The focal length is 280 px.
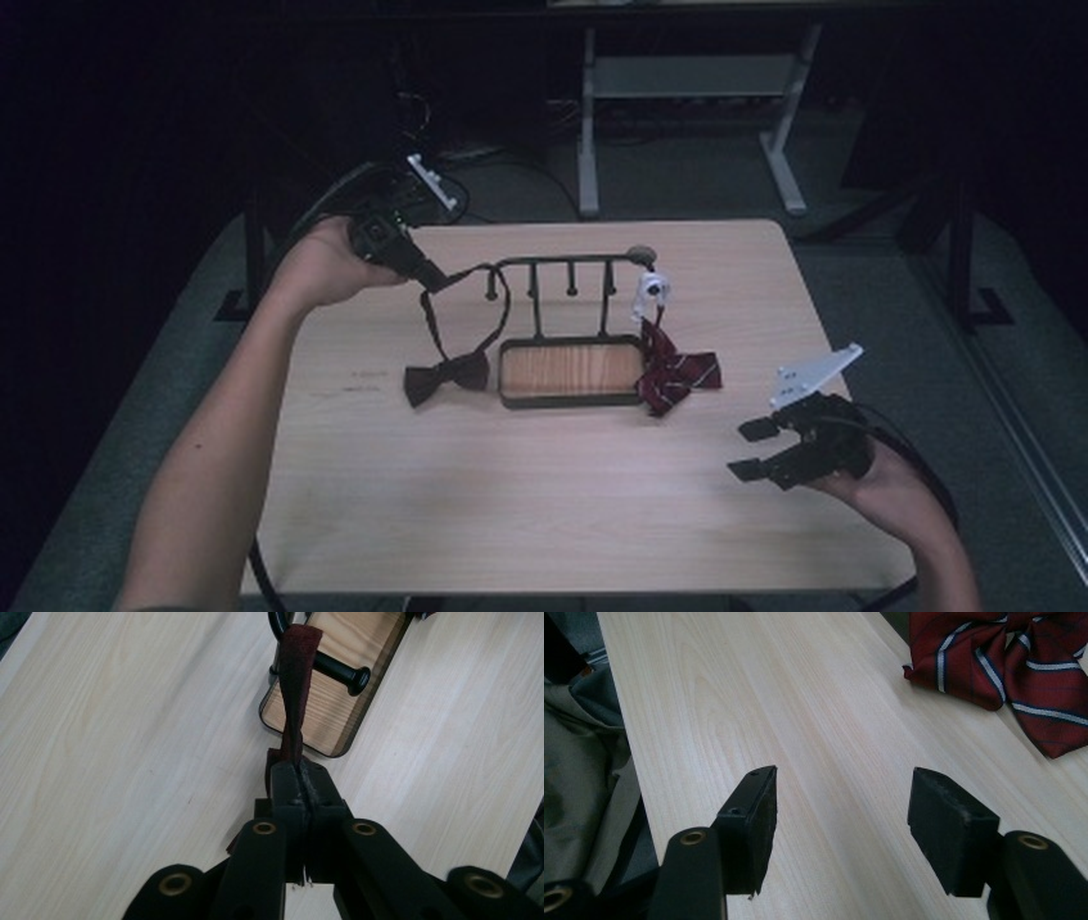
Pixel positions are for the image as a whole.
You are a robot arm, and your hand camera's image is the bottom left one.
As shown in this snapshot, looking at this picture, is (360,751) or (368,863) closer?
(368,863)

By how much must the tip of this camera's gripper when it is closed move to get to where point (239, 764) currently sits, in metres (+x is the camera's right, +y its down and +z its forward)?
(-0.045, -0.010, 0.188)

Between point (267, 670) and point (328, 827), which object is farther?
point (267, 670)

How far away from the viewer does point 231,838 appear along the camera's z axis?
0.973 feet

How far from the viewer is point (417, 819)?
30.4cm

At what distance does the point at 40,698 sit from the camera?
0.983 feet

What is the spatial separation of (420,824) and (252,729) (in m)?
0.211

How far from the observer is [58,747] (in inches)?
11.68

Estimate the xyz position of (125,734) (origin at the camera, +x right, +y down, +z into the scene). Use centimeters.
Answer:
(-15.9, -3.4, 30.0)

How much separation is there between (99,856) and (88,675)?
196 mm

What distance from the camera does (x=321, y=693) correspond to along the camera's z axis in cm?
30.0

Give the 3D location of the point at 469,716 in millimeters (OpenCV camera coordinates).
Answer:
(224, -56, 312)

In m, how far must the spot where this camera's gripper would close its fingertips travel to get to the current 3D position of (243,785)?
0.191

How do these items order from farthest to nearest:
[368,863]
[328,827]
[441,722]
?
1. [441,722]
2. [328,827]
3. [368,863]

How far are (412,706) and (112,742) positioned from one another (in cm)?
33.3

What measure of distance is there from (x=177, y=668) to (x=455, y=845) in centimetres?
36.2

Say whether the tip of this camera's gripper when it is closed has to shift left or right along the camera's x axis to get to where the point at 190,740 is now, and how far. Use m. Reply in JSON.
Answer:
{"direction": "left", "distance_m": 0.098}

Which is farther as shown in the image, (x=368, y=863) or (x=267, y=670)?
(x=267, y=670)

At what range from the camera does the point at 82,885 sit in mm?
289

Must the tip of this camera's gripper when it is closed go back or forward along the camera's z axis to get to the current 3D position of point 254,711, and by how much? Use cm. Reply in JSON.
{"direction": "forward", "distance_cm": 19.2}

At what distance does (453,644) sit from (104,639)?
394 mm

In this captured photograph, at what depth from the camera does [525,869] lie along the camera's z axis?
0.344m

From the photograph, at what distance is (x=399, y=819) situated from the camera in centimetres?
30.3

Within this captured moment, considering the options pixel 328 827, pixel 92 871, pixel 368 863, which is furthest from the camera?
pixel 92 871

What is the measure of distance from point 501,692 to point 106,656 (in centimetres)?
44.5

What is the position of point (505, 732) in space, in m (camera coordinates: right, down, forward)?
(0.265, -0.039, 0.312)

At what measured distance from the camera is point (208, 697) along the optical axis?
1.000ft
